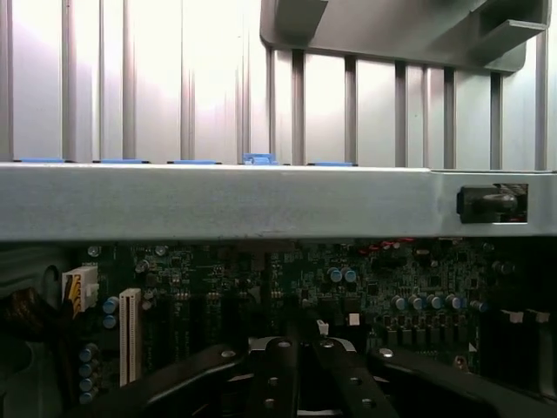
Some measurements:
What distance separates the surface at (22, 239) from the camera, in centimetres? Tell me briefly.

In this image, the depth of the surface at (22, 239) is roughly 7.2 cm.

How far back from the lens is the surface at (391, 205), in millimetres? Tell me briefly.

The z-distance from the camera to the surface at (391, 205) is 82 mm.

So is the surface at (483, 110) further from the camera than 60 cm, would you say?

no

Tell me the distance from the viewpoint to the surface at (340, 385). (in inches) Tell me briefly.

Along the camera's viewing axis, the surface at (340, 385) is 3.3 in out.

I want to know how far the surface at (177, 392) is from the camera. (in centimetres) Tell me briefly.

The surface at (177, 392) appears at a camera distance of 8.2 cm.

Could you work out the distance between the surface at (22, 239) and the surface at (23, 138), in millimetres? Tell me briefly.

The straight-line distance between the surface at (22, 239) and the surface at (23, 138) is 200 mm.

